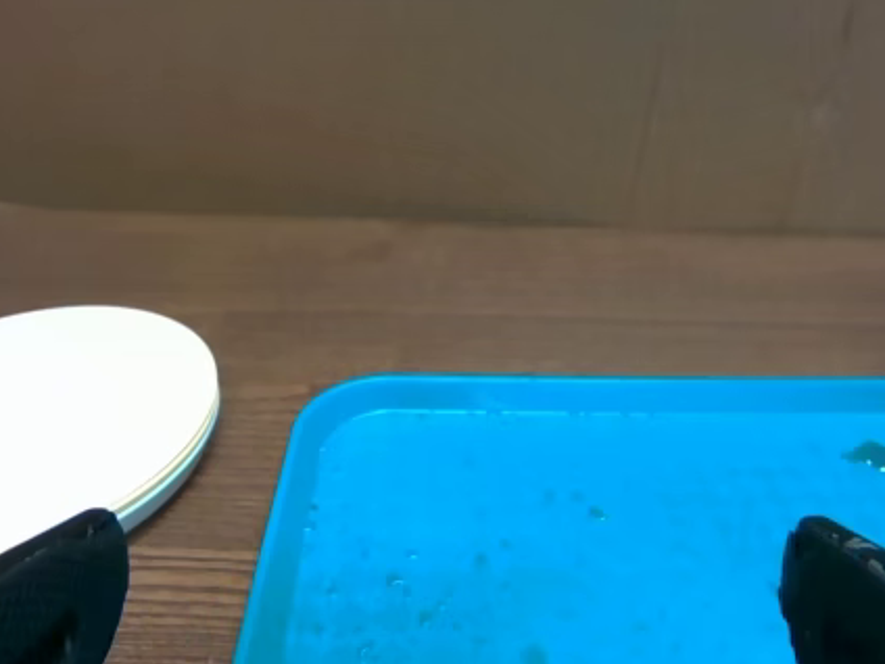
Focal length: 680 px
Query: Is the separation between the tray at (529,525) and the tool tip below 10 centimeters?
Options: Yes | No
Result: No
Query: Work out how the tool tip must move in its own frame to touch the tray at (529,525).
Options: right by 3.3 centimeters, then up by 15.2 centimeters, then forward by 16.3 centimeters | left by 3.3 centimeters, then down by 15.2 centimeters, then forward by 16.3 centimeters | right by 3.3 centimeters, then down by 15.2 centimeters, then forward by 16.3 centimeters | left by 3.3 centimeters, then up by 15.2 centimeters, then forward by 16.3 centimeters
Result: right by 3.3 centimeters, then down by 15.2 centimeters, then forward by 16.3 centimeters
